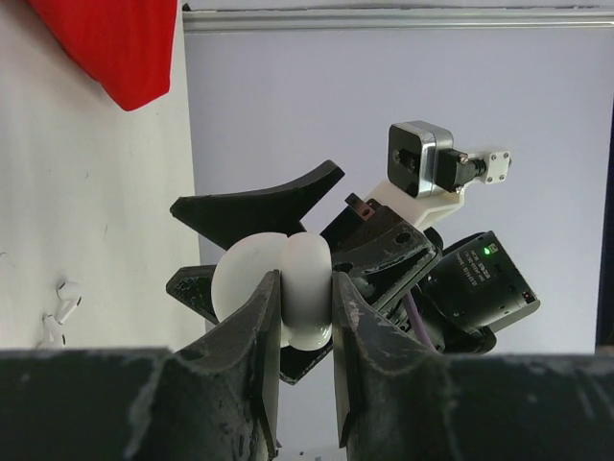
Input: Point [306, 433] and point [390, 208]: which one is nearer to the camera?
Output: point [390, 208]
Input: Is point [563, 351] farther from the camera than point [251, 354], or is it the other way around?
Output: point [563, 351]
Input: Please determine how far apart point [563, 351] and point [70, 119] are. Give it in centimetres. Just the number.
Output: 109
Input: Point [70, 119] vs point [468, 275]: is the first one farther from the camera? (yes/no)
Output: yes
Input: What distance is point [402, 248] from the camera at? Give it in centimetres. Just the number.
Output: 18
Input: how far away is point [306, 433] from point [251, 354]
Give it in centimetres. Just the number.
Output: 92
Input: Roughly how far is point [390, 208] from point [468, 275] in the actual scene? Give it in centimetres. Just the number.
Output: 8
